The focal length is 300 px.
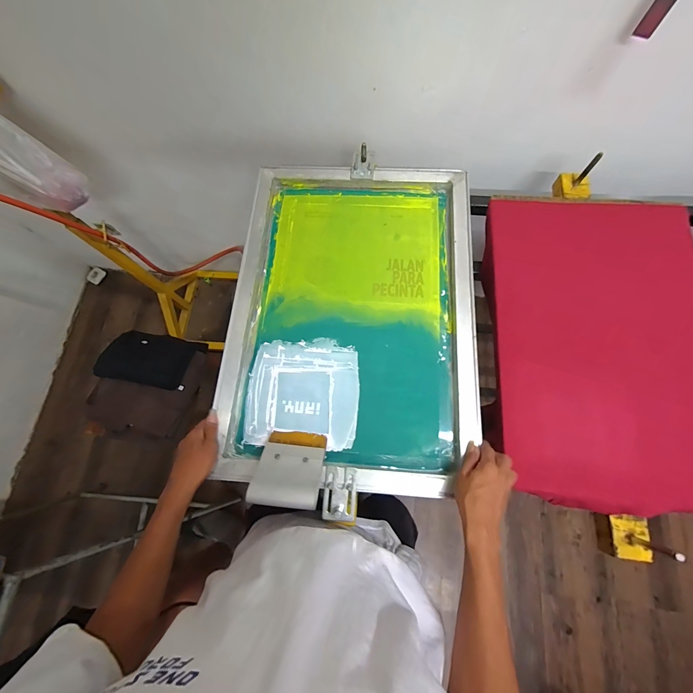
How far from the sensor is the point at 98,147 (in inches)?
42.29

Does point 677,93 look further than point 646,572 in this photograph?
No

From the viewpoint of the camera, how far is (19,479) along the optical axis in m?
1.347

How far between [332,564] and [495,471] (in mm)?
267

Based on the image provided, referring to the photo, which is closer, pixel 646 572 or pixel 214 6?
pixel 214 6

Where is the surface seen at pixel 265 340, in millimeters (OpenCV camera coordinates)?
(-163, -12, 602)

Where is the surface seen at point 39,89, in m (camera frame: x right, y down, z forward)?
(-0.850, -0.711, 0.834)

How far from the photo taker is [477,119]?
0.660 metres

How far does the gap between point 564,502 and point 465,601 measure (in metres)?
0.287

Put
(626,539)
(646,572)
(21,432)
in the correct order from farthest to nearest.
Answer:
(21,432) → (646,572) → (626,539)

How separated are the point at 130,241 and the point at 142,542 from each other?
4.721ft

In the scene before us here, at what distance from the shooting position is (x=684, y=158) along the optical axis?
0.787 meters

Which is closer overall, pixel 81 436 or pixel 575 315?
pixel 575 315

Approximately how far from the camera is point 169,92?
1156 millimetres

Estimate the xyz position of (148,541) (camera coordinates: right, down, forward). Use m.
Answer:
(-0.257, 0.253, 0.391)

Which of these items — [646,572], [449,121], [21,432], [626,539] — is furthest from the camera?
[21,432]

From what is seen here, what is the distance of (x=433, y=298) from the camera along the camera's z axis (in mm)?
611

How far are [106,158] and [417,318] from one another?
1326 mm

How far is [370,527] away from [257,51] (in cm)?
169.1

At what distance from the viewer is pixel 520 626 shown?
116.5 cm

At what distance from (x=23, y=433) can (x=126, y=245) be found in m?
1.066

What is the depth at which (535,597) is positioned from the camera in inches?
46.28

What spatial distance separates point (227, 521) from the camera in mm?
1275
